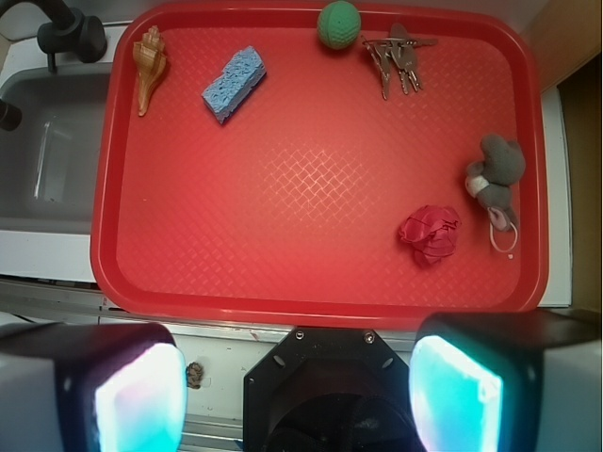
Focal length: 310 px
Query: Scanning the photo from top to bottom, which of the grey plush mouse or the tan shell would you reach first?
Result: The tan shell.
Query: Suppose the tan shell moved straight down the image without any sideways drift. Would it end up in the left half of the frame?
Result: Yes.
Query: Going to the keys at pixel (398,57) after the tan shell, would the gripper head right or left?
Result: Right.
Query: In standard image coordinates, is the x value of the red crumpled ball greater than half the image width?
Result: Yes.
